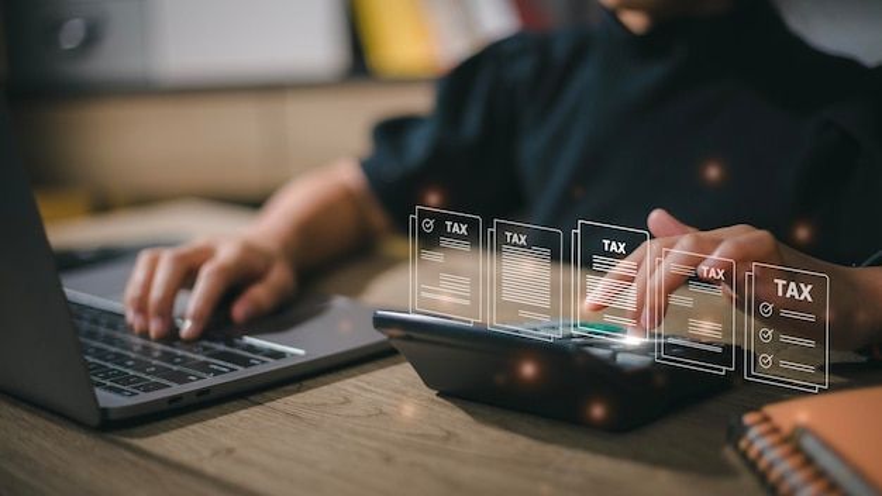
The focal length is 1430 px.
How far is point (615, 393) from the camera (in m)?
0.642
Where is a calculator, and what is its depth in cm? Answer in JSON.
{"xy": [548, 372], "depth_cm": 64.3}
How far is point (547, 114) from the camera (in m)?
1.103
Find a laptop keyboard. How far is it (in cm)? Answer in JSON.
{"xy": [152, 357], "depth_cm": 75.8}
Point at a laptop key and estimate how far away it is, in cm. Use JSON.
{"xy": [235, 358], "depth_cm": 75.3}
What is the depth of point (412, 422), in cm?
67.5
